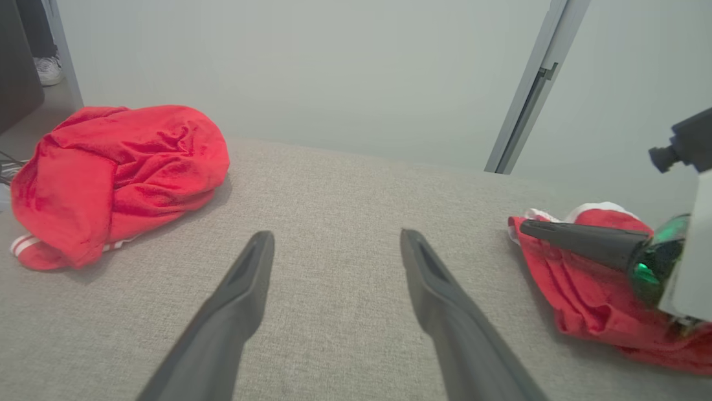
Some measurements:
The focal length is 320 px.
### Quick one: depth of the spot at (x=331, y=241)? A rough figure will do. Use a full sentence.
From the lens, the spot at (x=331, y=241) is about 11 in away.

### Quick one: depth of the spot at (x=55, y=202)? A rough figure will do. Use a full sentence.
From the lens, the spot at (x=55, y=202) is about 9 in away.

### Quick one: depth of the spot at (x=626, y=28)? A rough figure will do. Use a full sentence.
From the lens, the spot at (x=626, y=28) is about 25 in away.

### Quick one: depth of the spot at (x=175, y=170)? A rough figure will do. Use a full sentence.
From the lens, the spot at (x=175, y=170) is about 11 in away.

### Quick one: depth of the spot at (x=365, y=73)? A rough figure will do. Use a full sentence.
From the lens, the spot at (x=365, y=73) is about 27 in away.

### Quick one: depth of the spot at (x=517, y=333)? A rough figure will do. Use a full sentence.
From the lens, the spot at (x=517, y=333) is about 9 in away.

